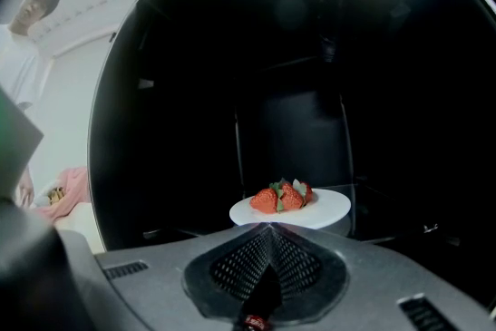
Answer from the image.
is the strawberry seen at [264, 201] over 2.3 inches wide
No
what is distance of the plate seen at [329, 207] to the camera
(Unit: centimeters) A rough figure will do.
15
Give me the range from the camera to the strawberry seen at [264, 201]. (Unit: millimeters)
161
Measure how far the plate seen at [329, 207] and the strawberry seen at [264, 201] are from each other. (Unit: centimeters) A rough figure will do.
8
